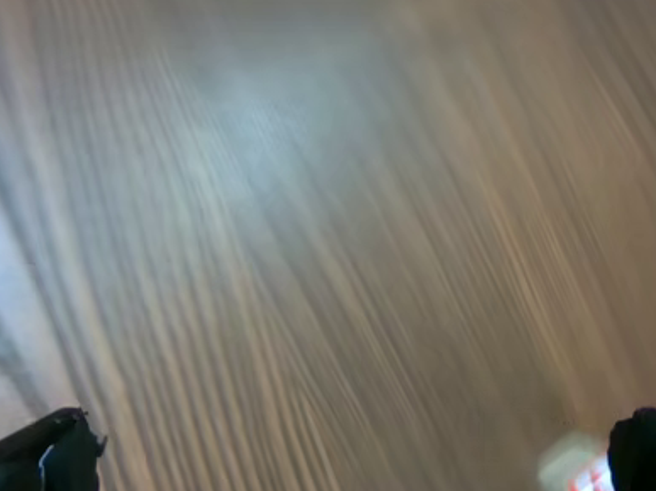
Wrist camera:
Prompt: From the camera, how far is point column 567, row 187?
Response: Approx. 29.4 cm.

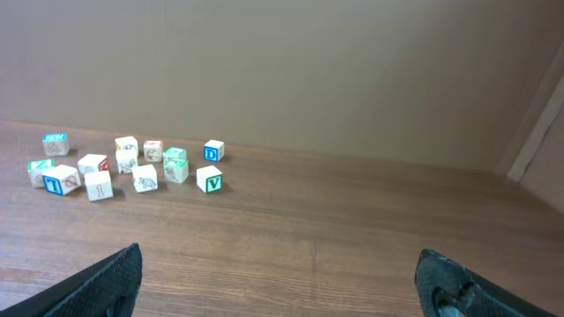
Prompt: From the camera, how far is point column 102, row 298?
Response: Approx. 7.5 cm.

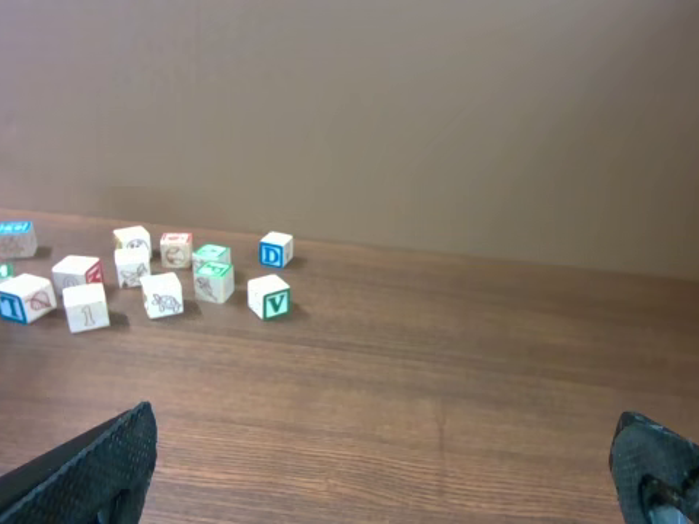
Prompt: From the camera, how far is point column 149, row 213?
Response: Approx. 64.3 cm.

